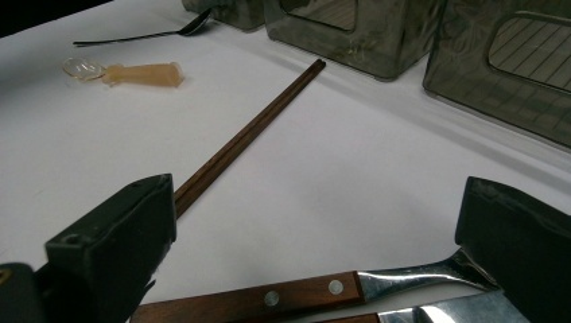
depth of the point at [251, 35]
(in inches)
12.3 inches.
Relative to the camera, is the point at [229, 120] nearer than the point at [410, 160]?
Nope.
Estimate the camera's range to the wood-handled fork seen at [323, 290]. (in inches)
4.8 inches.
Which object has the greater depth, the point at [414, 264] or the point at [32, 47]?
The point at [32, 47].
From where this photo was taken, how far away is the point at [457, 280] in inches?
4.8 inches.
